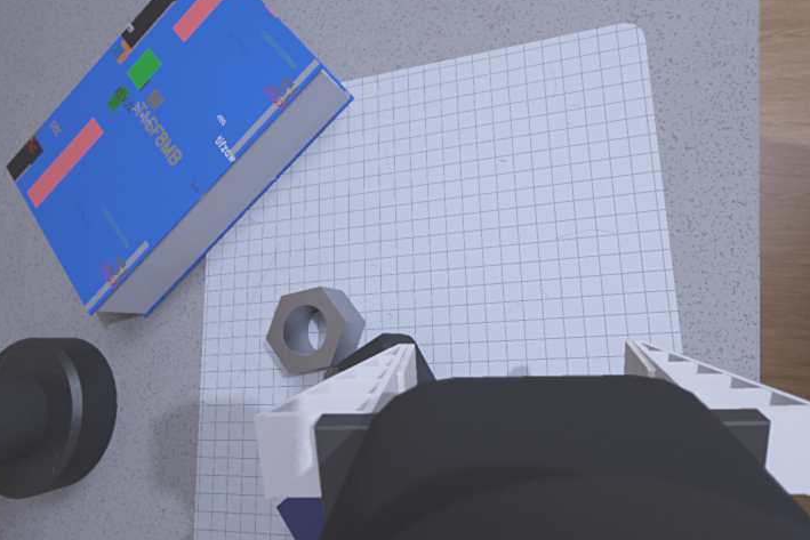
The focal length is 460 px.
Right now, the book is 223mm from the gripper tips.
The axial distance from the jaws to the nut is 83mm.
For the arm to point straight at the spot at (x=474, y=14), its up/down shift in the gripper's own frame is 142mm up.
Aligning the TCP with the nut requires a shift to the left.
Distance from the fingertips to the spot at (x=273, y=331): 137mm.
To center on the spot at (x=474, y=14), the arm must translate left.
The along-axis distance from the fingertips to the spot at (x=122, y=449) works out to 97mm.
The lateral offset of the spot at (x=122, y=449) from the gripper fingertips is 221mm to the left.
